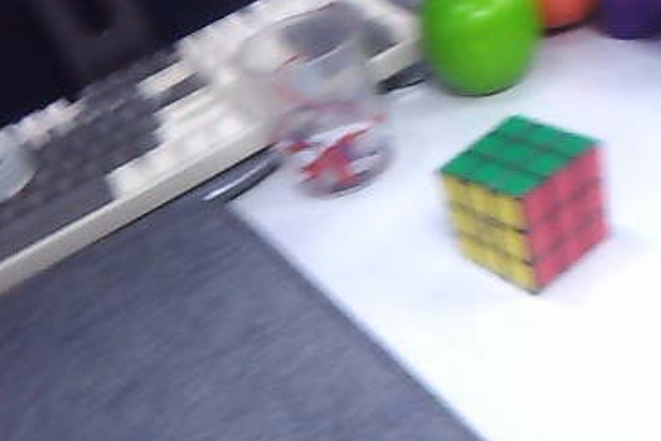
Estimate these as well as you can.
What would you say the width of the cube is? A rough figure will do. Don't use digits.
Nine centimetres.

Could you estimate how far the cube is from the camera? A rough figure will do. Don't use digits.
Thirty-seven centimetres.

